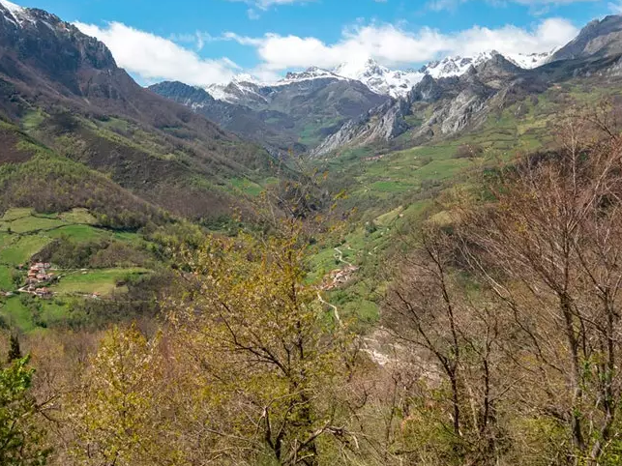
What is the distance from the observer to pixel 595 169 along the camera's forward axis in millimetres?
13786

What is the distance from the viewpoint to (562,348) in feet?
52.6

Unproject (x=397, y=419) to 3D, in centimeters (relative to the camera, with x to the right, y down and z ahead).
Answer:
(193, 469, 1620)

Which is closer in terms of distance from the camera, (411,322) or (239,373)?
(239,373)

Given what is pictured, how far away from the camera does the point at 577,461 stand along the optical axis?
40.9 ft

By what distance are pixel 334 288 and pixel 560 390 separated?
18.0ft

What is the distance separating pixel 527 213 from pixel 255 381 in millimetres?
7347

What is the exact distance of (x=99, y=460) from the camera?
1645 cm

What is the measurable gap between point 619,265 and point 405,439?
6549mm

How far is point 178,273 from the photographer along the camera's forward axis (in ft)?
49.4

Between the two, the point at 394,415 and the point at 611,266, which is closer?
the point at 611,266

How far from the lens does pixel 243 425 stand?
14.3 metres

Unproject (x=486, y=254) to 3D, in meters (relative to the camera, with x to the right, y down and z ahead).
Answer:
(4.51, 0.43, 16.97)

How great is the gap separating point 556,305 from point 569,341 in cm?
275

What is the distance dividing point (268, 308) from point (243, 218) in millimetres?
2708

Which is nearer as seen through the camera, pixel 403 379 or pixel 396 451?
pixel 396 451

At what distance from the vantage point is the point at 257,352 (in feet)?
45.2

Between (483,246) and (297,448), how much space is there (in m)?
7.07

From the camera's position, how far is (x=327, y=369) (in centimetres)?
1435

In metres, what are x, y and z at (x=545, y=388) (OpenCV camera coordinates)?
(5.24, 3.51, 15.36)

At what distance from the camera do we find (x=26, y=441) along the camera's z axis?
1487 cm
